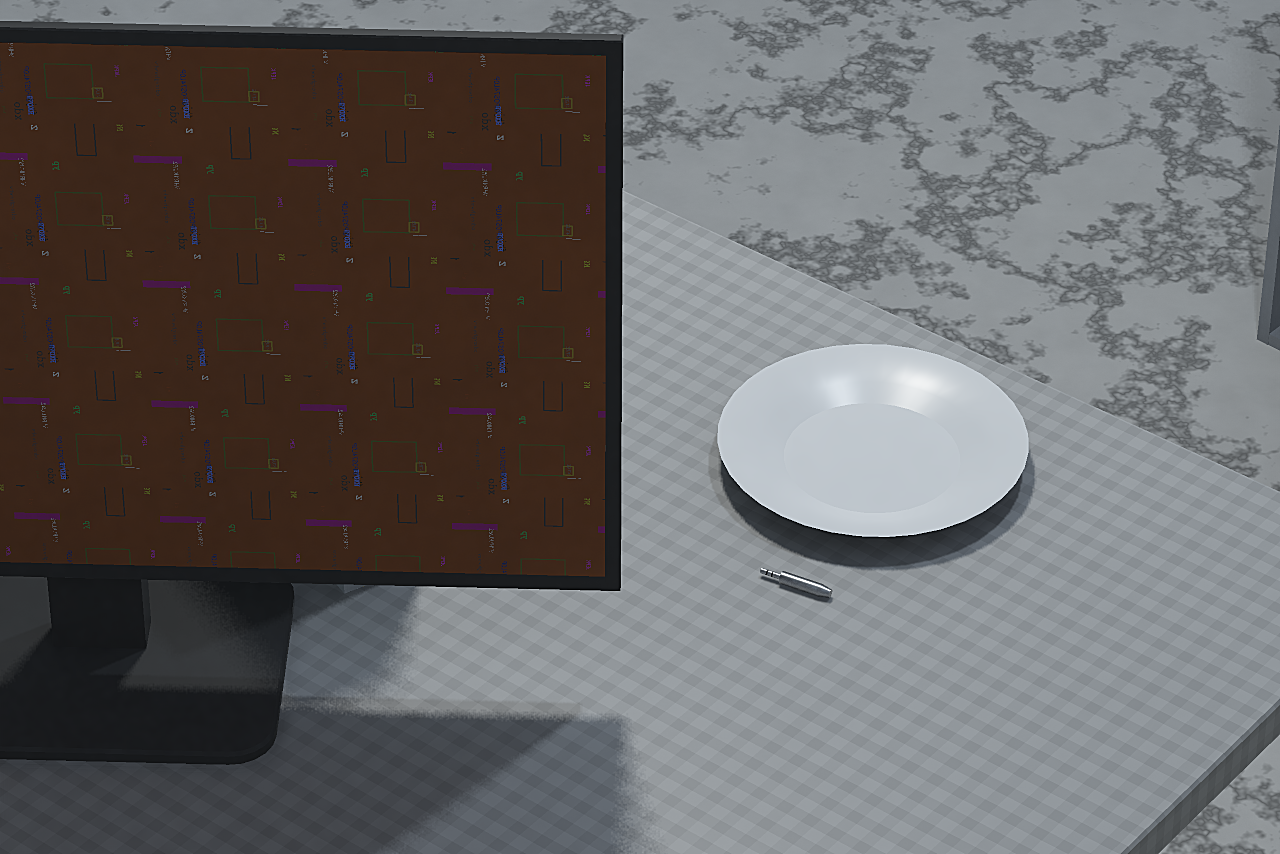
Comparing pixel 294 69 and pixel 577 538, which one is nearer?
pixel 294 69

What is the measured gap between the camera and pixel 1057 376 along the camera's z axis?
443.6cm

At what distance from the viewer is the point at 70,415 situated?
2682mm

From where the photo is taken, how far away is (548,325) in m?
2.632

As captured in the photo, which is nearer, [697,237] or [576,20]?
[697,237]

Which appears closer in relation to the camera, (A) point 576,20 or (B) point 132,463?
(B) point 132,463

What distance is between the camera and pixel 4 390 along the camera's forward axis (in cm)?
267.2

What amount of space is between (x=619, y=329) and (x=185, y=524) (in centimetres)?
28.9

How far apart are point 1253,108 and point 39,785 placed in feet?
7.669

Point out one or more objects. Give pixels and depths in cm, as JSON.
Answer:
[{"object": "plate", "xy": [873, 440], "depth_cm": 297.1}]

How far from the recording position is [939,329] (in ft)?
14.739

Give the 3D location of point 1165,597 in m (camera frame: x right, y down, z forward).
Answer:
(0.316, 0.103, 2.859)

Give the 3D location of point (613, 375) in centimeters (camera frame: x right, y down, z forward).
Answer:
(-1.5, -2.9, 265.3)

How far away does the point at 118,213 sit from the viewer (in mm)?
2594

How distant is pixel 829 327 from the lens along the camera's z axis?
306.9 centimetres

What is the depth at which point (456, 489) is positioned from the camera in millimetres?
2707

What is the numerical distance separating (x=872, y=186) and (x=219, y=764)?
2042mm

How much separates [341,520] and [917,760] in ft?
1.180
